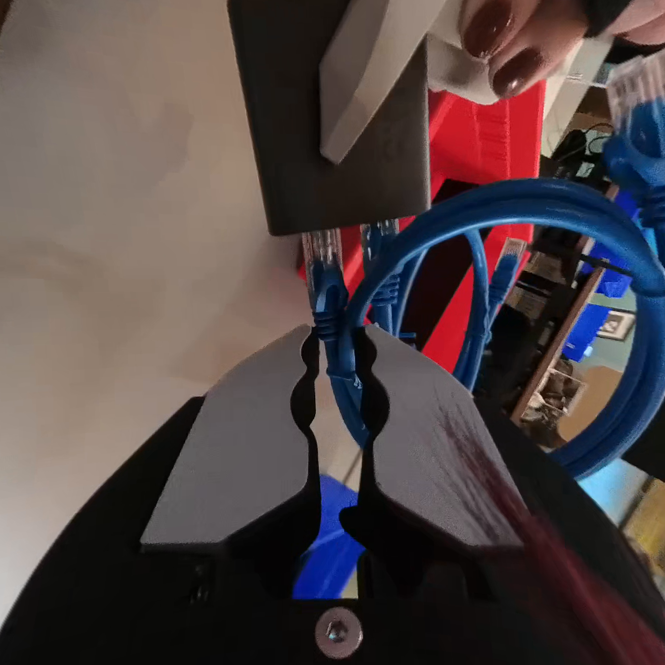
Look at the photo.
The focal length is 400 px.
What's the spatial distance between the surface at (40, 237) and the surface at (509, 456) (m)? about 0.20 metres
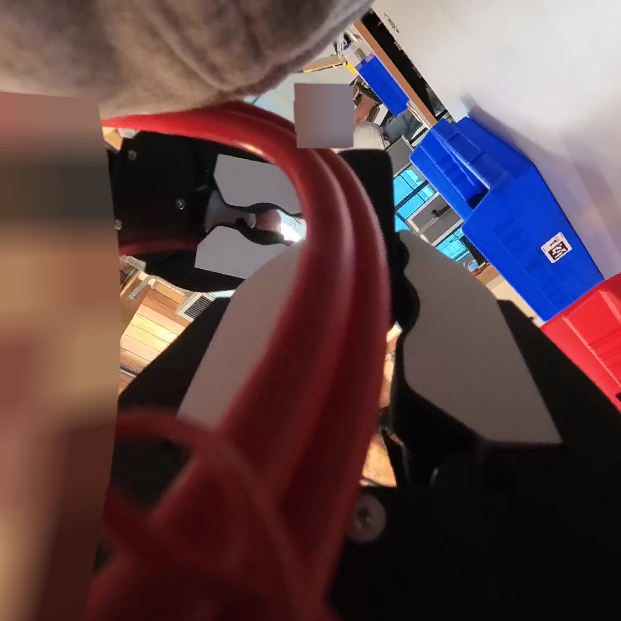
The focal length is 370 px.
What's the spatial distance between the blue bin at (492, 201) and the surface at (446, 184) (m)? about 0.26 metres
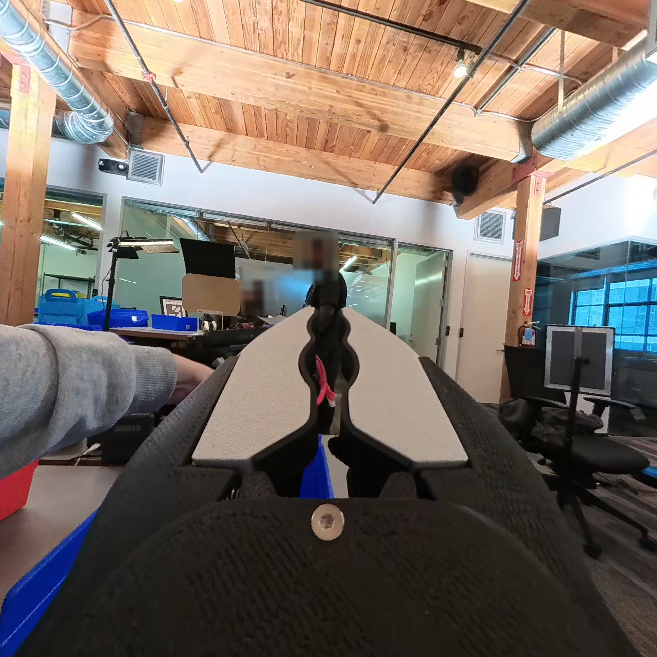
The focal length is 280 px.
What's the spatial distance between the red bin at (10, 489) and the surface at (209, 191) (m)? about 4.17 metres
